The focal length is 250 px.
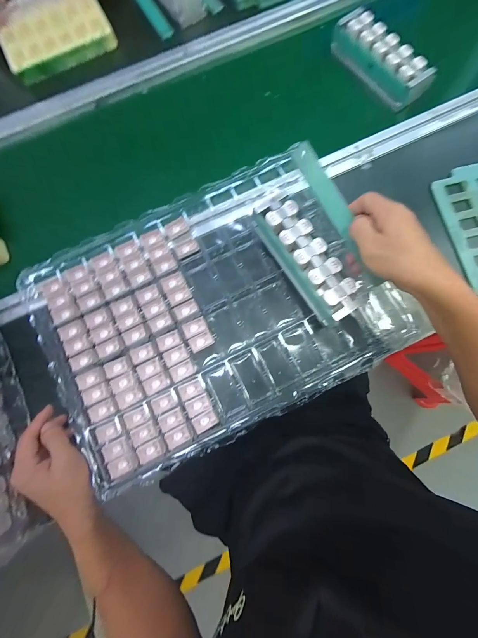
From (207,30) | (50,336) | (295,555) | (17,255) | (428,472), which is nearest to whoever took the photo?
(295,555)

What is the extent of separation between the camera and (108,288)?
1.309ft

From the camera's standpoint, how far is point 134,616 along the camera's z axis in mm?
305

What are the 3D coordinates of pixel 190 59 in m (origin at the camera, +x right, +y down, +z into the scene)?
(-0.102, -0.541, 0.531)

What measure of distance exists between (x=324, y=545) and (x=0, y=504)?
1.253 ft

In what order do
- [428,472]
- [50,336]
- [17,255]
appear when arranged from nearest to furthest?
[50,336] → [17,255] → [428,472]

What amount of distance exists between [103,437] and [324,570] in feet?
0.996

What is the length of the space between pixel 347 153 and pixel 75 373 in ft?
1.845

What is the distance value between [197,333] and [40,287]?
0.822ft

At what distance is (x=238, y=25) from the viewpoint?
21.14 inches

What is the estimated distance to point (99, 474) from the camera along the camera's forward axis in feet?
1.106

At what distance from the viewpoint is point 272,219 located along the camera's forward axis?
34.5 centimetres

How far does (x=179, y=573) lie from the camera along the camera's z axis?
2.428 ft

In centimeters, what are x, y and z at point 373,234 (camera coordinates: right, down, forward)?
(14.7, -9.2, 27.7)

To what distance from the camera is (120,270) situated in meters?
0.399

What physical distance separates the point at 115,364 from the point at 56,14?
692mm

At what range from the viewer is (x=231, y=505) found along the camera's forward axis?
0.418 meters

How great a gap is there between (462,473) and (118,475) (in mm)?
1188

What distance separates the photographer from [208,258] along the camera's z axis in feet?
1.314

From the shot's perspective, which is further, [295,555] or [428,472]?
[428,472]

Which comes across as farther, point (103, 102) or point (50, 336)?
point (103, 102)

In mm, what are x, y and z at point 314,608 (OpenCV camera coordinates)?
(53, 203, 179)
